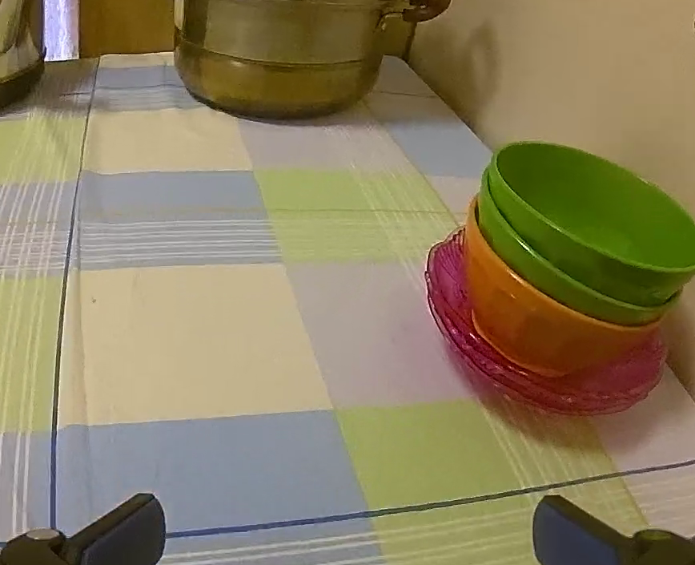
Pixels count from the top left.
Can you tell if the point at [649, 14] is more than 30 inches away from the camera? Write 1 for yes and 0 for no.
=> 0
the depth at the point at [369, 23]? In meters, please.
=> Close to 0.624 meters.
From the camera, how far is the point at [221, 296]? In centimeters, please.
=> About 43.0 centimeters.
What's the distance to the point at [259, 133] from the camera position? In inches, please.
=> Its depth is about 25.1 inches.
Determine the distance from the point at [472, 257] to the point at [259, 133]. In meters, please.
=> Just about 0.358 meters.
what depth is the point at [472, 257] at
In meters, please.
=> 0.359 meters from the camera.
